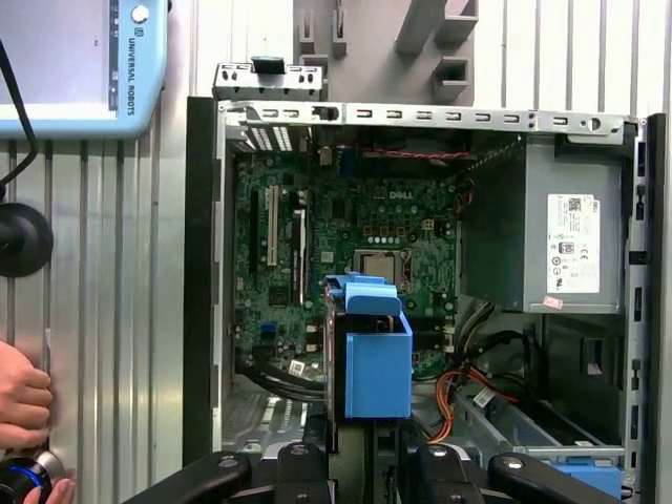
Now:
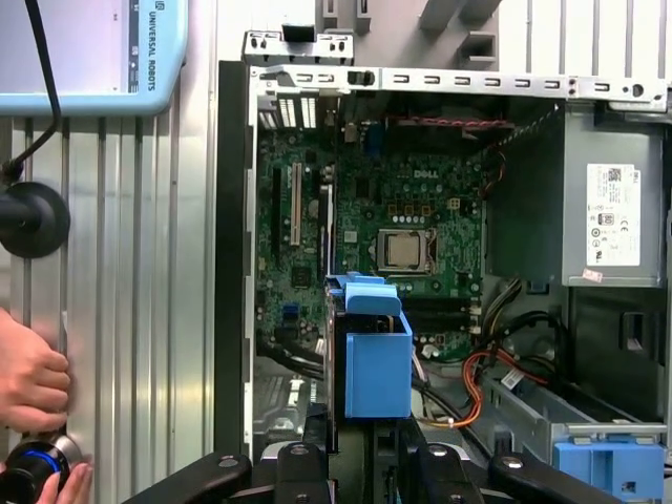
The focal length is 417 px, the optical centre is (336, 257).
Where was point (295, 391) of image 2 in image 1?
[271, 408]
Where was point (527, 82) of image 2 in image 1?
[487, 116]
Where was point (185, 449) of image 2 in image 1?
[165, 464]
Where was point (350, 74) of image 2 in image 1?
[314, 108]
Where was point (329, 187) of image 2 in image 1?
[301, 212]
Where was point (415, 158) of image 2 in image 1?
[390, 179]
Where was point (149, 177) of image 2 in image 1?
[131, 198]
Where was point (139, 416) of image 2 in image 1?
[120, 431]
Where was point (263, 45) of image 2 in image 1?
[233, 77]
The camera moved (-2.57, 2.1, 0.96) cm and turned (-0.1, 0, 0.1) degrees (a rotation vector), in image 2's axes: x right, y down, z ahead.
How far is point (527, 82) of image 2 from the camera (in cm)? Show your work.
Match in image 1: (487, 116)
Lens distortion: small
Corrected for the turn = (487, 116) rotated by (0.1, 0, -0.1) degrees = (487, 115)
Parallax in x = 487 - 527 = -40 px
Pixels from centre = 487 - 336 = 151 px
Depth = (focal length * move right - pixels from centre * move ahead) / parallax = (417 * (-2.57) - 151 * 0.96) / (-40) = (-1071.69 - 144.96) / (-40) = -1216.65 / (-40) = 30.4 cm
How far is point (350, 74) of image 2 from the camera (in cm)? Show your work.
Match in image 1: (314, 108)
Lens distortion: small
Corrected for the turn = (314, 108) rotated by (0.1, 0, -0.1) degrees = (314, 107)
Parallax in x = 314 - 350 = -36 px
Pixels from centre = 314 - 336 = -22 px
Depth = (focal length * move right - pixels from centre * move ahead) / parallax = (417 * (-2.57) - (-22) * 0.96) / (-36) = (-1071.69 - (-21.12)) / (-36) = -1050.57 / (-36) = 29.2 cm
